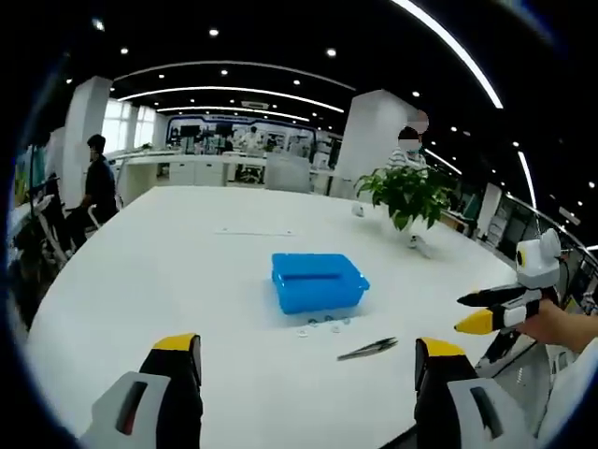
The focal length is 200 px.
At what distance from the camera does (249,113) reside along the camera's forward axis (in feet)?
14.44

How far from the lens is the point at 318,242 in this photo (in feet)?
1.96

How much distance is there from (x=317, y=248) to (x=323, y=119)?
17.042ft

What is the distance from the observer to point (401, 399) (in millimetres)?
191

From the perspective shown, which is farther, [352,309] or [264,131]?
[264,131]

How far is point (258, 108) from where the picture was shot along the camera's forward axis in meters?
4.30

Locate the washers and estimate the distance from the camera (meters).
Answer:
[328,318], 0.329 meters

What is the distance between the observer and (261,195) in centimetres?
95.8

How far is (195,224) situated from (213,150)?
496.4 centimetres

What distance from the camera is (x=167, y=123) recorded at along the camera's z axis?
4.02 m

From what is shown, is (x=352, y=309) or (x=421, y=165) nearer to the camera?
(x=352, y=309)

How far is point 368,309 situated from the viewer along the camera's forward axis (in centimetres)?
36.9

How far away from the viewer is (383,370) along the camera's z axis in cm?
23.9

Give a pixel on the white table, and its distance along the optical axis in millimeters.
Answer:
[186, 272], 345 millimeters

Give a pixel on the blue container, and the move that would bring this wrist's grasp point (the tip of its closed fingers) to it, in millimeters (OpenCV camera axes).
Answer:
[318, 280], offset (15, 24, 308)

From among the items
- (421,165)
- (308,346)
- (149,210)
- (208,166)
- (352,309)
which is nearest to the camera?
(308,346)

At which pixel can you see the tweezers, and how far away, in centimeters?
(367,350), 27.6 centimeters

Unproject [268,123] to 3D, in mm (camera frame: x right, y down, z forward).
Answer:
(-1112, -3244, 4586)

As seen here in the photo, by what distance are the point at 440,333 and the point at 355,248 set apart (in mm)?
368

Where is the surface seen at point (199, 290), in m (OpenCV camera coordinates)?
(-0.202, 0.089, 0.316)

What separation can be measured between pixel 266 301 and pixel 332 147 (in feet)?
16.93
